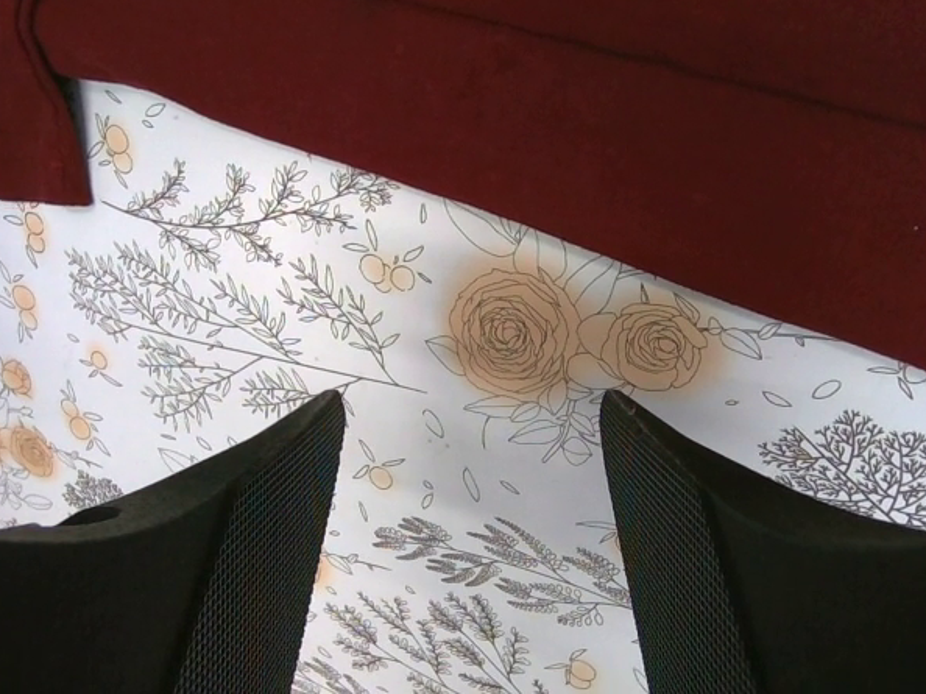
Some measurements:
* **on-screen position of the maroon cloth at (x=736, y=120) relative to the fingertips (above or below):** above
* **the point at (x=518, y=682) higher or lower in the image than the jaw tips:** lower
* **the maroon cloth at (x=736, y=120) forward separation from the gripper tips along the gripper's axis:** 0.047 metres
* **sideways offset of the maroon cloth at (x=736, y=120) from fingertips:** right by 0.062 metres
